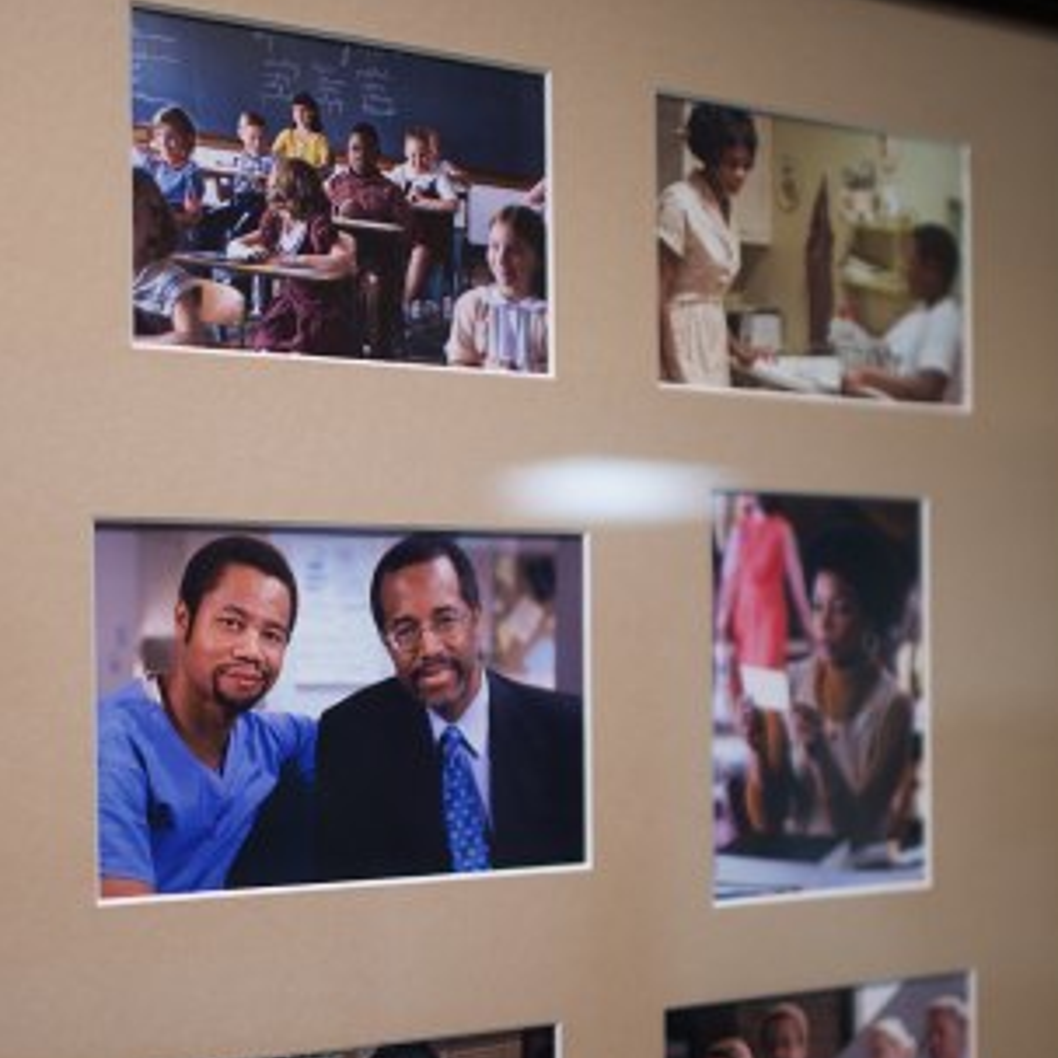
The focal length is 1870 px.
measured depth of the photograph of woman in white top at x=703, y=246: 60.6 centimeters.
